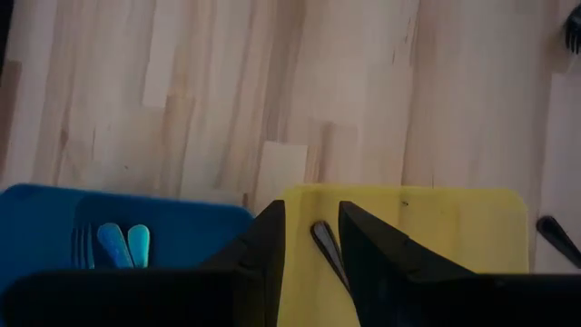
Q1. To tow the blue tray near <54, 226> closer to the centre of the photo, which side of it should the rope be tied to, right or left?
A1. right

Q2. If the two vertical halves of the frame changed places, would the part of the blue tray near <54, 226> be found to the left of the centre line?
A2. no

